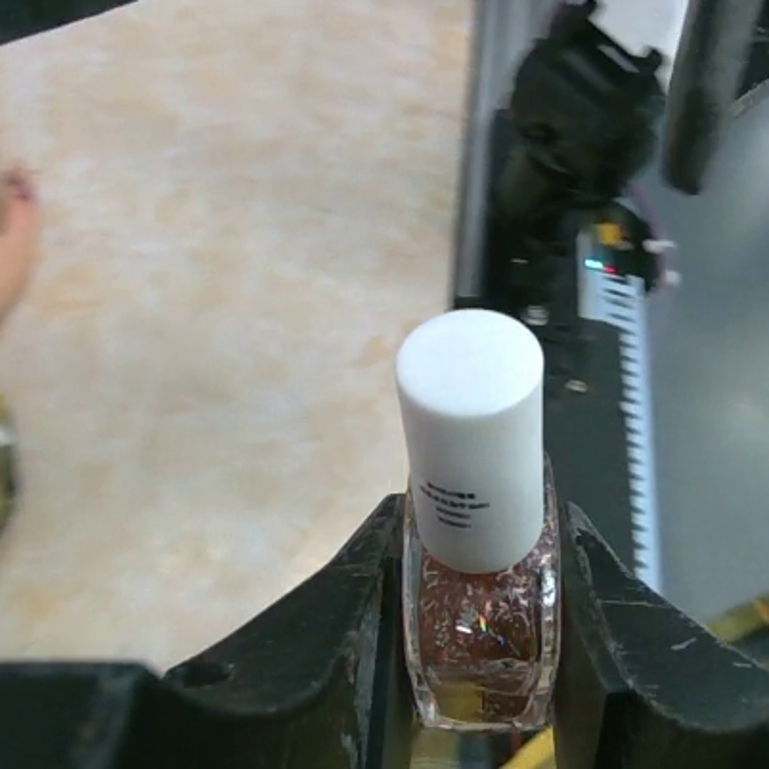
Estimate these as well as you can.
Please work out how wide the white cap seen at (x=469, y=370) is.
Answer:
Probably around 0.015 m.
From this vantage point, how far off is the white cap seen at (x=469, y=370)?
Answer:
It's about 0.084 m away.
